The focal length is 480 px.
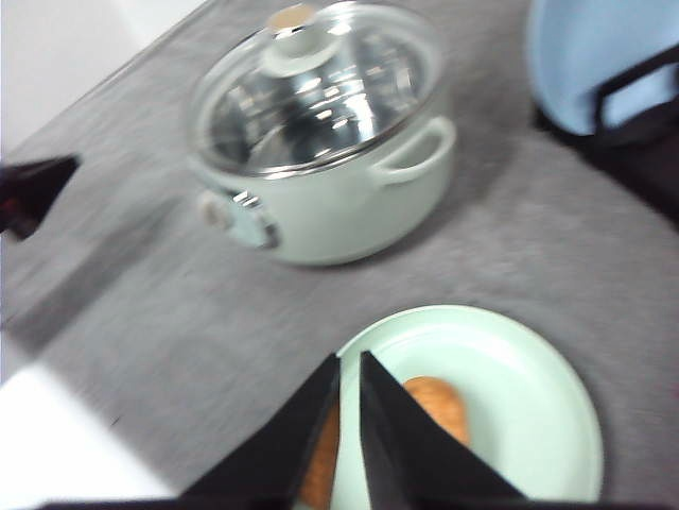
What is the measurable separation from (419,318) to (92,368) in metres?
0.321

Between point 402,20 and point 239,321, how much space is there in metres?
0.328

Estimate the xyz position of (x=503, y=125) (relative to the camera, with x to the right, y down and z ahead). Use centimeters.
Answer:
(17.2, -14.2, 53.7)

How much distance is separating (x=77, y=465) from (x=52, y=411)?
70 mm

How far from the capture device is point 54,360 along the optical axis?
0.486 metres

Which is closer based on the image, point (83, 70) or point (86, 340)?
point (86, 340)

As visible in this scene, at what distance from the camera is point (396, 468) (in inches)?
2.69

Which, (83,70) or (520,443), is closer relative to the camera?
(520,443)

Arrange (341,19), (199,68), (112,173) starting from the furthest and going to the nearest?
(199,68), (112,173), (341,19)

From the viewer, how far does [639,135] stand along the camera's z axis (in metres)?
0.460

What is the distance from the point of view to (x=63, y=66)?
2.693ft

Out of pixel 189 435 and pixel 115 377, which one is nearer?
pixel 189 435

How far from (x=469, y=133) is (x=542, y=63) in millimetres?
122

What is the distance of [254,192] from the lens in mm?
388

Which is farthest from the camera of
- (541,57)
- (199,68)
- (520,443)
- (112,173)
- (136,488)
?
(199,68)

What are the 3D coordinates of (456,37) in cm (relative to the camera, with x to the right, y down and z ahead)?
(14.9, -29.7, 66.5)

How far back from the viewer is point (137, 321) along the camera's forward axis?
0.491m

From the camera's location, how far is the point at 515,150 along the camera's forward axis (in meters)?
0.510

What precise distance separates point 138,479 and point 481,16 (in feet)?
2.266

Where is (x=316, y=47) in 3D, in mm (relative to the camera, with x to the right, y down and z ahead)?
(-27, -171, 401)

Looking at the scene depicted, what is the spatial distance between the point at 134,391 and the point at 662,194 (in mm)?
498

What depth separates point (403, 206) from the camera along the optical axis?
16.24 inches

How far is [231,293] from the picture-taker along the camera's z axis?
19.05 inches
